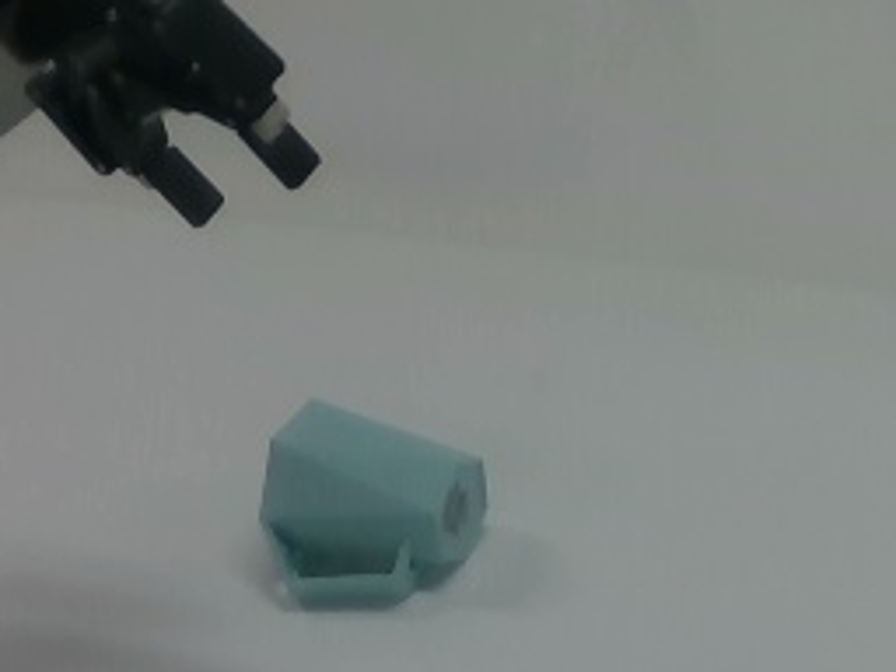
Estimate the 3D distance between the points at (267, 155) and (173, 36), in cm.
7.0
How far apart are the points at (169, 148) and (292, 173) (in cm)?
9.6
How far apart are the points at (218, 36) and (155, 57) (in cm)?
3.9
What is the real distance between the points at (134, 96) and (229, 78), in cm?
7.3
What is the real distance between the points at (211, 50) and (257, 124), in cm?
4.3
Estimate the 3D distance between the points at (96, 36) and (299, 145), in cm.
10.2
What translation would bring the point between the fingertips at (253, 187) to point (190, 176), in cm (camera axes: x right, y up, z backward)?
-3.5, 0.8, -2.8
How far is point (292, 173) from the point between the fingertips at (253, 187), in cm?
4.8
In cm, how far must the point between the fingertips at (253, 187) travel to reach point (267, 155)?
5.2
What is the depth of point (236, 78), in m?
0.93
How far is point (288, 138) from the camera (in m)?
0.96
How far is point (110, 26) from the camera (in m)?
0.94
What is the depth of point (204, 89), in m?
0.95
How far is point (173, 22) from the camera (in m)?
0.92
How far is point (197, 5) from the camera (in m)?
0.92
